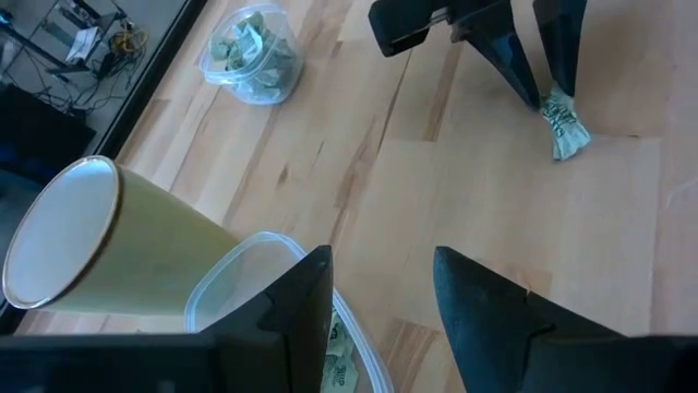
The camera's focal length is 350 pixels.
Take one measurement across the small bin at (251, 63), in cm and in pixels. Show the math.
Real size ~ 9.4 cm
Edge pixels: (215, 29), (299, 74)
Size in the image = sqrt((299 - 215)**2 + (74 - 29)**2) = 95 px
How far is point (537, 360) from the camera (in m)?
0.056
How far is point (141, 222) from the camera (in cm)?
20.6
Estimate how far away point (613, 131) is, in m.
0.213
